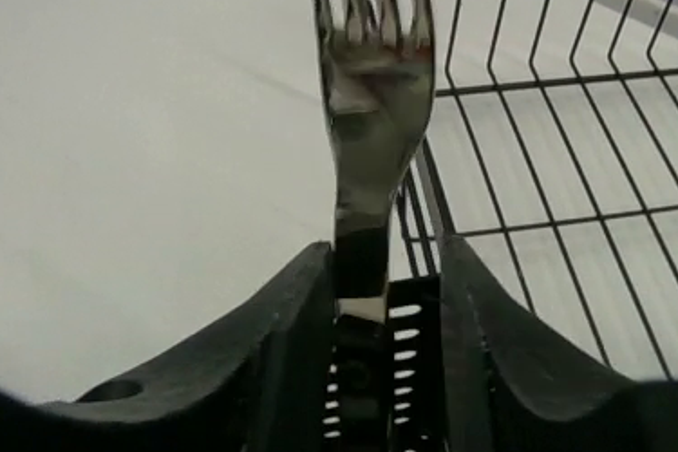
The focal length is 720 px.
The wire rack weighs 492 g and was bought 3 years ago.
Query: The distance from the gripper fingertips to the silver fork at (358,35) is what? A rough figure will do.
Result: 0.05 m
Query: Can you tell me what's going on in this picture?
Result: A black gripper holds a shiny silver fork upright above a pale surface, with a dark wire rack to the right.
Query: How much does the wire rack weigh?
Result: 492 g
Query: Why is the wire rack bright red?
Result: It isn't red; it's dark, close to black.
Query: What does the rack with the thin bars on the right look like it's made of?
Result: Dark metal wire
